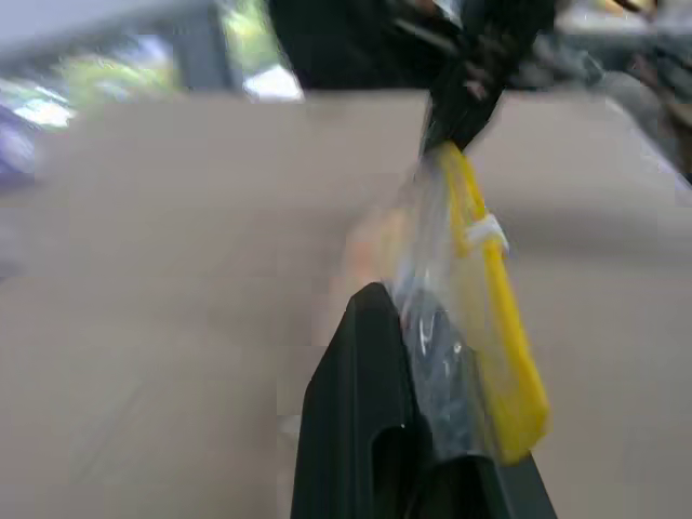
Looking through the camera, point column 366, row 313 is about 7.5 cm away.
Of point column 403, row 297 and point column 93, row 469, the more remote from the camera is point column 93, row 469.
The segment joining point column 498, row 360 and point column 447, row 394 has a length of 0.9 cm.
In camera coordinates, point column 498, row 360 has a depth of 6.2 cm.
From the look of it, point column 447, row 394 is 6.2 cm from the camera.
Point column 463, row 241 sits 8.1 cm from the camera.
Relative to the camera, point column 358, row 386 sits at a depth of 6.3 cm.
The vector from point column 463, row 241 to point column 93, row 469 has a length of 21.4 cm.
